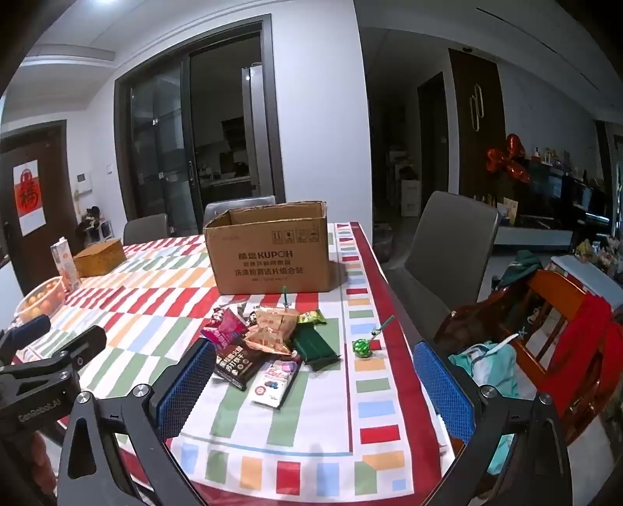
The depth of the cardboard box at [273, 253] is 424 mm.
Along the camera's viewing axis, the magenta pouch at [226, 331] is 322 mm out.
Between the green foil-wrapped lollipop at [362, 347] and the magenta pouch at [226, 331], the distance is 192 mm.
Of the spot at [329, 412] and the dark brown packet at [234, 364], nearest the camera position is the spot at [329, 412].
Of the white packet at [275, 380] and the flat dark green bar at [314, 345], the more remote from the camera is the flat dark green bar.
Out of the green foil-wrapped lollipop at [362, 347] and the spot at [502, 155], the one further from the camera is the spot at [502, 155].
